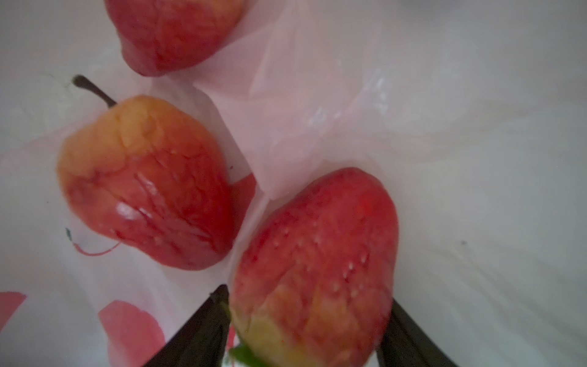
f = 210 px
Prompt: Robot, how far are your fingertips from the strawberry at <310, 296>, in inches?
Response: Measured at the fingertips, my distance to the strawberry at <310, 296> is 1.4in.

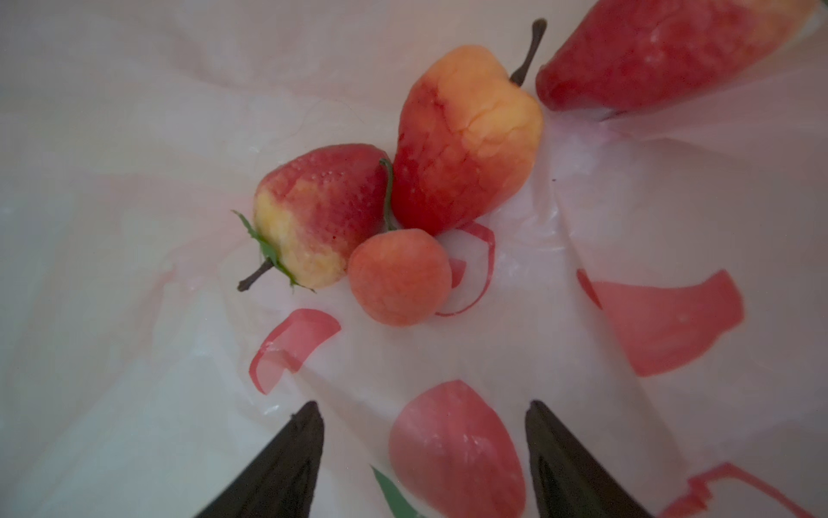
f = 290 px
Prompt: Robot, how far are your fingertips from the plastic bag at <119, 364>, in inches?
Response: Measured at the fingertips, my distance to the plastic bag at <119, 364> is 10.7in.

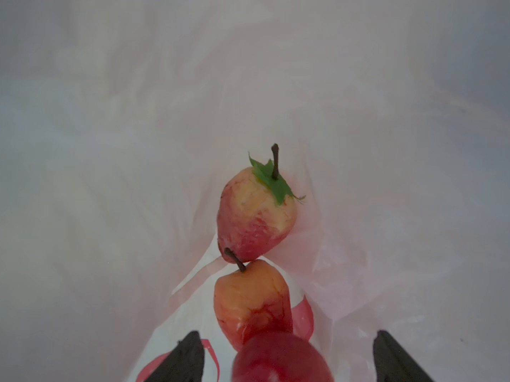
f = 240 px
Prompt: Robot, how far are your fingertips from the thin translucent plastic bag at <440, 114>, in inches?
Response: Measured at the fingertips, my distance to the thin translucent plastic bag at <440, 114> is 6.3in.

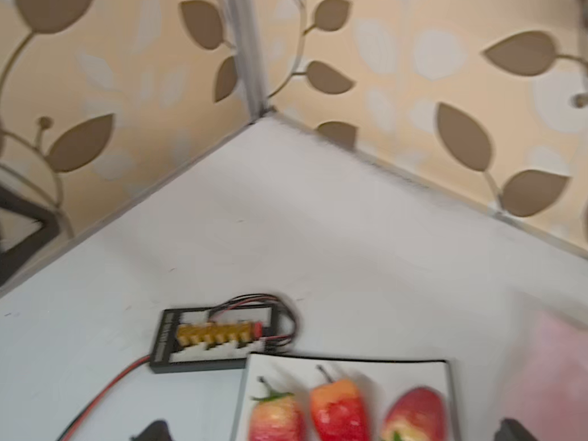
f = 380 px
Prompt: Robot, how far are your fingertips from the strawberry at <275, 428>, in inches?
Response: Measured at the fingertips, my distance to the strawberry at <275, 428> is 11.6in.

